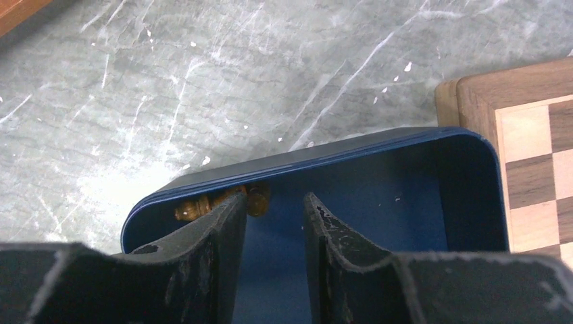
i need the depth for point (421, 23)
a: 119.3 cm
b: 34.7 cm
c: 18.7 cm
d: 64.3 cm
Answer:
c
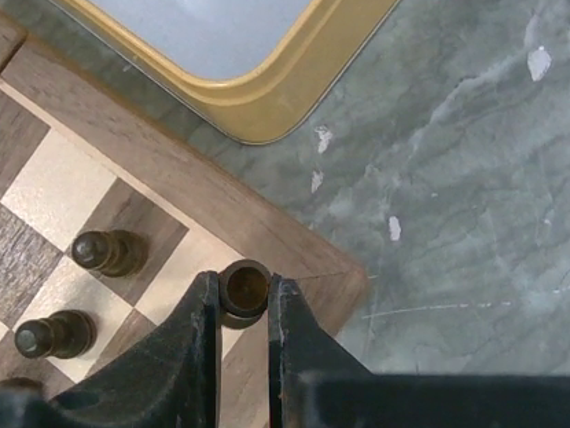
i need the depth for point (263, 241)
a: 18.6 cm
b: 12.7 cm
Answer:
a
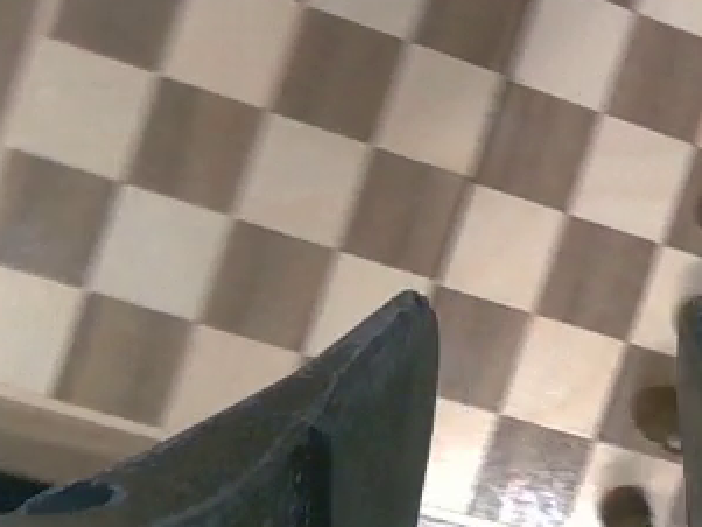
i need the depth for point (344, 26)
a: 28.2 cm
b: 9.1 cm
c: 5.2 cm
d: 16.0 cm
Answer:
a
